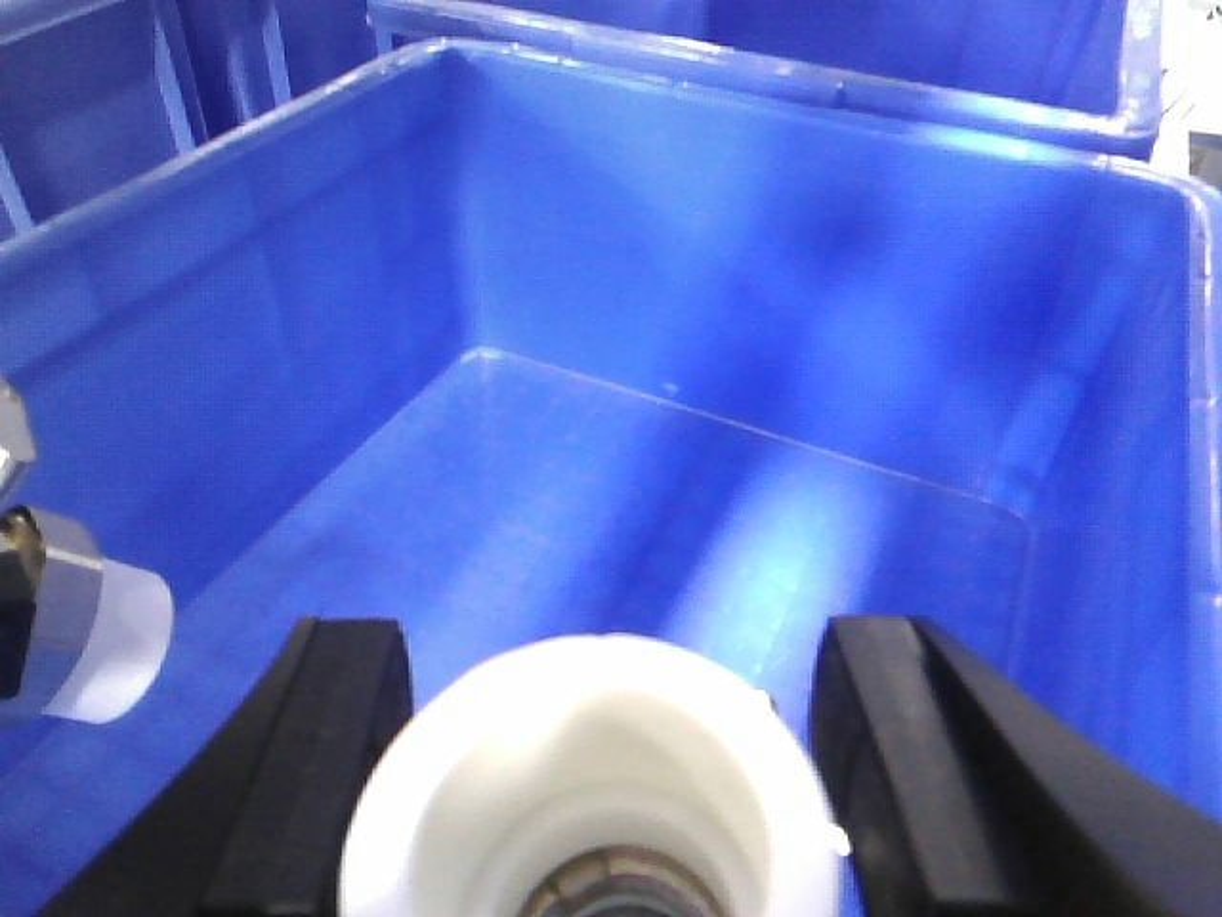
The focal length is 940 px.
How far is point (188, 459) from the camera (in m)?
0.334
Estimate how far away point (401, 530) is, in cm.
41.8
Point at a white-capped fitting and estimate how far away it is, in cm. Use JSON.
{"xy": [617, 749], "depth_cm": 10.7}
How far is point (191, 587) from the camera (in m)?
0.352
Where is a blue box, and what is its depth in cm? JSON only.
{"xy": [493, 367], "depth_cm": 48.0}
